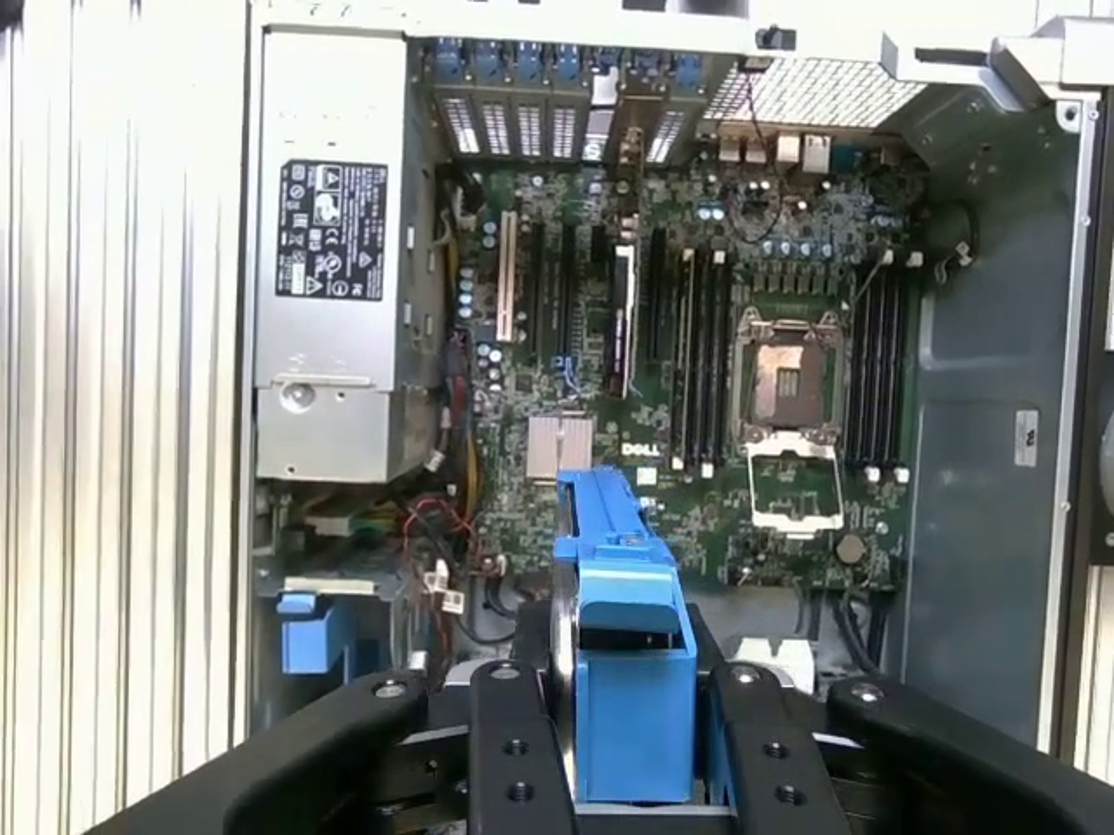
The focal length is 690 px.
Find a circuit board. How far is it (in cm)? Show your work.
Location: (794, 256)
Opposite edges: (680, 564), (690, 170)
Size in the image = sqrt((690 - 680)^2 + (564 - 170)^2) = 394 px
Physical size ≈ 27.4 cm
Distance = focal length * physical size / size in the image = 690 * 27.4 / 394 = 48.0 cm
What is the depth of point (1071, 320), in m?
0.330
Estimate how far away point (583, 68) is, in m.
0.348
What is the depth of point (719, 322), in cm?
47.2
